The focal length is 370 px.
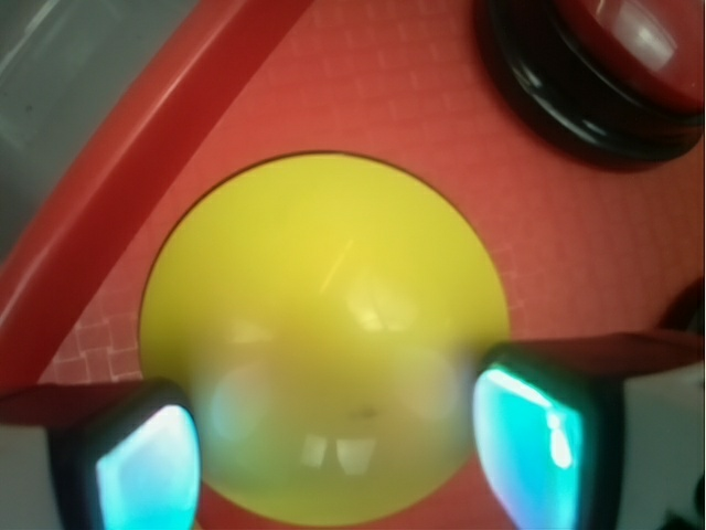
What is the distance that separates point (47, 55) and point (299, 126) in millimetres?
90

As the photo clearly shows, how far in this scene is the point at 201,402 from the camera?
63 millimetres

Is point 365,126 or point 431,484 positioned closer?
point 431,484

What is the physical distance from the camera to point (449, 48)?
0.354 ft

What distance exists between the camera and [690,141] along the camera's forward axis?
0.318ft

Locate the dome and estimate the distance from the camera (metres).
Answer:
(331, 310), 0.063 metres

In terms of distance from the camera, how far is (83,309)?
0.098 m

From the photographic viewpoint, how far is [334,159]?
0.070 m

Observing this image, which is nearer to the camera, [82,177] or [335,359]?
[335,359]

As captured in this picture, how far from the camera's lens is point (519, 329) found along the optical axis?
0.101 m

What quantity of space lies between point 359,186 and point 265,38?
0.211ft

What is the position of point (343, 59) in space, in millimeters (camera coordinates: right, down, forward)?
(2, -63, 106)

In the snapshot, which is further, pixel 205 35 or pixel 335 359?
pixel 205 35

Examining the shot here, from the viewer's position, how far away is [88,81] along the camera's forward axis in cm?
10.7

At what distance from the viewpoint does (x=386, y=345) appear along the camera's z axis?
0.207 ft

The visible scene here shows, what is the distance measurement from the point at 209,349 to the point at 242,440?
0.017 m

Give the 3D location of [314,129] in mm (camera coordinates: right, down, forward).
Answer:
(-6, -40, 104)
